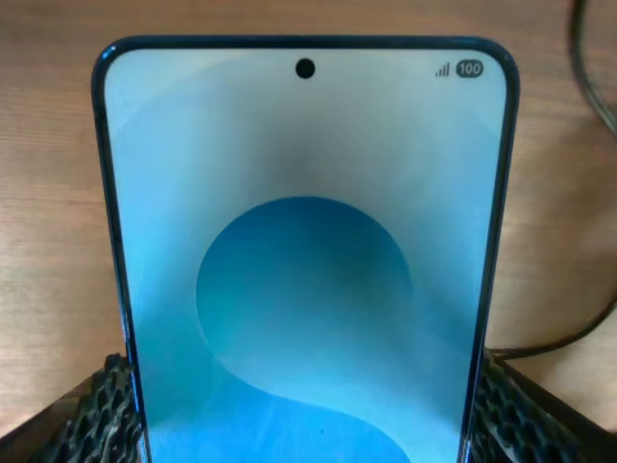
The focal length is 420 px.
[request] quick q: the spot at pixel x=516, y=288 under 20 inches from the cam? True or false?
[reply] true
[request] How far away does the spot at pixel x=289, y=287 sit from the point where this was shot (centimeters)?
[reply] 8.4 centimeters
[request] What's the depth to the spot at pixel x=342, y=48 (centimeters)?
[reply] 7.1 centimeters
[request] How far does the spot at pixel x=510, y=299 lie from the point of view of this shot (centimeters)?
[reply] 30.0 centimeters
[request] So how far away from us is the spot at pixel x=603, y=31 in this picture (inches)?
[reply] 8.4 inches
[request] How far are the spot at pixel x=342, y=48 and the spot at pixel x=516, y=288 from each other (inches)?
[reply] 10.9 inches
